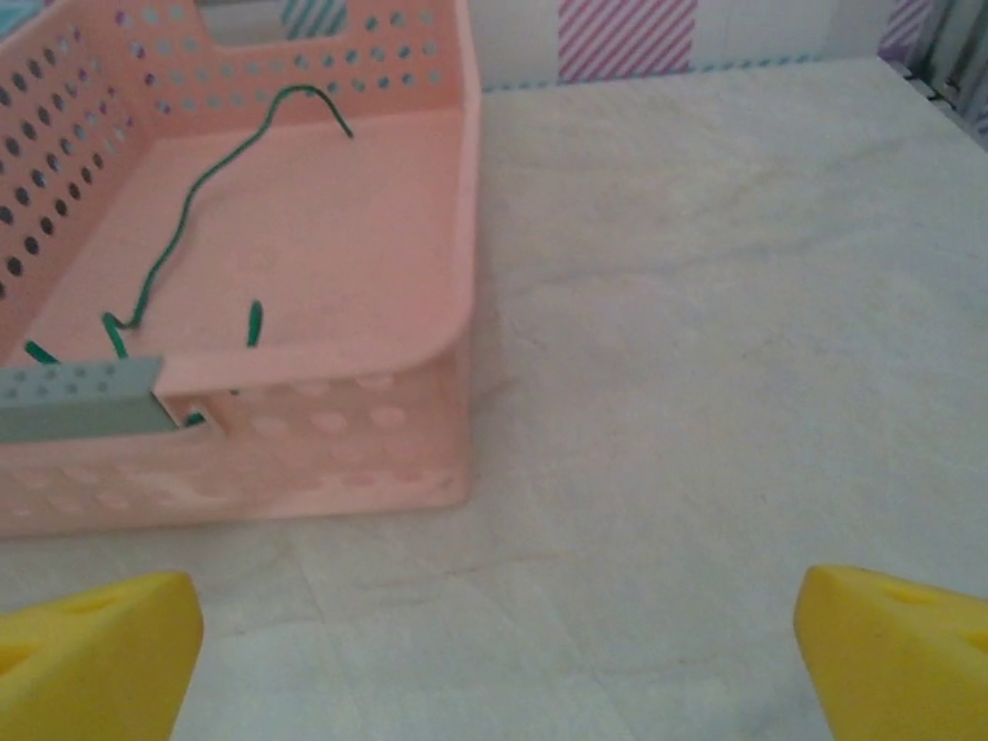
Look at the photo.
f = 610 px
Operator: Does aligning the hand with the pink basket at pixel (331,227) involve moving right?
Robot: No
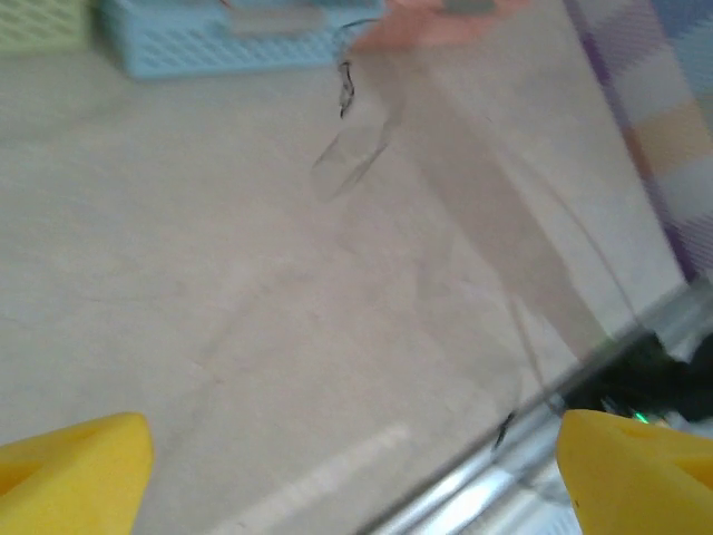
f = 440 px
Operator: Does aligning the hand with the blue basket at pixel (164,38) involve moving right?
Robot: No
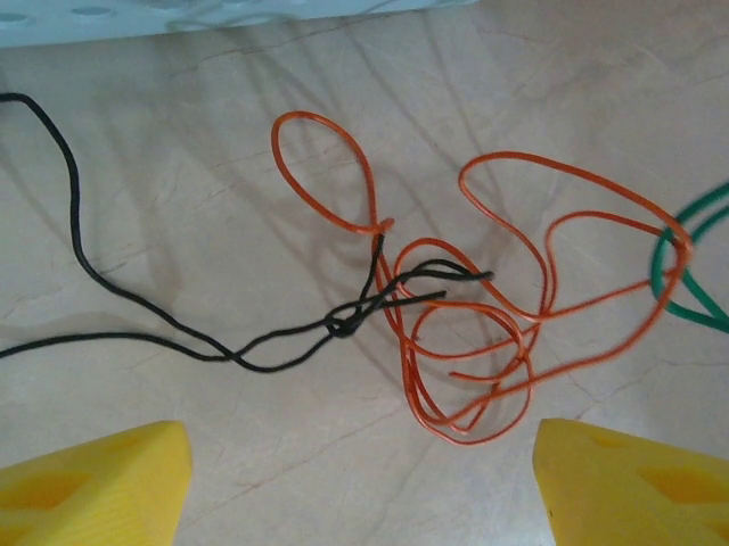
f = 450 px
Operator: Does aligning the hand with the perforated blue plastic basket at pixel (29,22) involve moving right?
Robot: No
